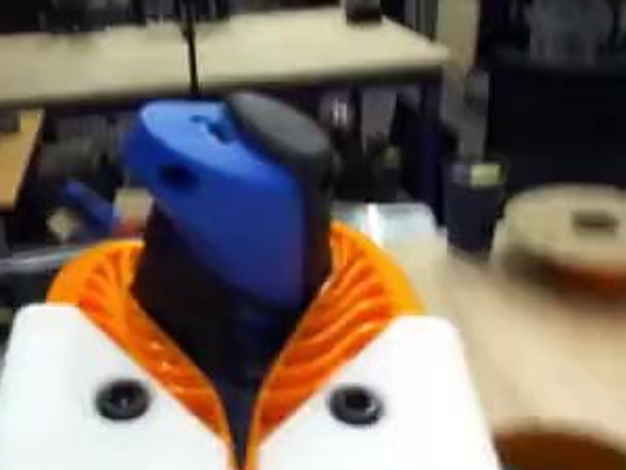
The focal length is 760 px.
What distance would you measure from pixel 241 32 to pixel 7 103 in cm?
110.2

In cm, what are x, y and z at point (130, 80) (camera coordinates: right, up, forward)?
(-61.3, 51.9, 249.2)

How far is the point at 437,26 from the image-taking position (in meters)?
4.48

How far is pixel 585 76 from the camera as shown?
203.1 centimetres

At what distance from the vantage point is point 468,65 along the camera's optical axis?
4506 millimetres

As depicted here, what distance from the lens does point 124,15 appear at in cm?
353.3

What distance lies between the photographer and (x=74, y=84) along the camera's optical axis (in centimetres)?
245.4

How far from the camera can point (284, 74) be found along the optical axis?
2.45m

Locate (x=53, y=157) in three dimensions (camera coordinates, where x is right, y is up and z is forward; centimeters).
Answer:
(-78.8, 23.4, 223.5)

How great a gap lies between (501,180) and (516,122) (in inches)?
45.16

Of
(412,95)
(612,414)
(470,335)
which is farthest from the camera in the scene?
(412,95)

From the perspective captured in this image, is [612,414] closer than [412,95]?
Yes

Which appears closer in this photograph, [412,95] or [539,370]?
[539,370]

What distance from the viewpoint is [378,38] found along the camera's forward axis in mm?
2870

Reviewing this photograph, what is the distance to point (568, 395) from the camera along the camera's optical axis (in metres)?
0.76

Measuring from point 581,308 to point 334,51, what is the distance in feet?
6.43

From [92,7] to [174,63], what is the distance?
972 mm

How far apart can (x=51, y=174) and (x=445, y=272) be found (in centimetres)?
137.0

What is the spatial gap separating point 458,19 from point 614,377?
12.847 ft

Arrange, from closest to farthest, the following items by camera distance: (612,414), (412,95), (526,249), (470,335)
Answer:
(612,414), (470,335), (526,249), (412,95)

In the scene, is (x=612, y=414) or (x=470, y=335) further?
(x=470, y=335)

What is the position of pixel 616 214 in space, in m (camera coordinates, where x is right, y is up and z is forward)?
(0.387, 0.029, 1.039)

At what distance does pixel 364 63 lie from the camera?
2.52 metres
